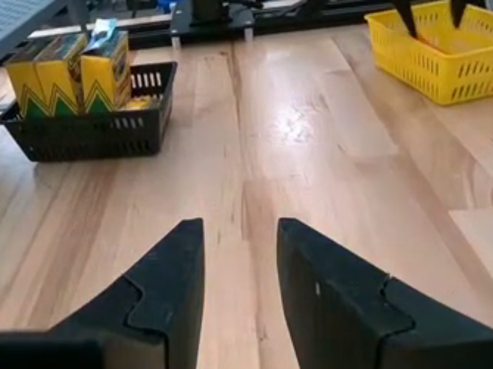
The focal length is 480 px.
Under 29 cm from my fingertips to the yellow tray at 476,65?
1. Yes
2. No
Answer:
2. No
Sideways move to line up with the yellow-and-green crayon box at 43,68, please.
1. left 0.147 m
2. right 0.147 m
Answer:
1. left 0.147 m
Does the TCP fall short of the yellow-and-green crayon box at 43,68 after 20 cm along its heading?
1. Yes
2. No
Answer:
1. Yes
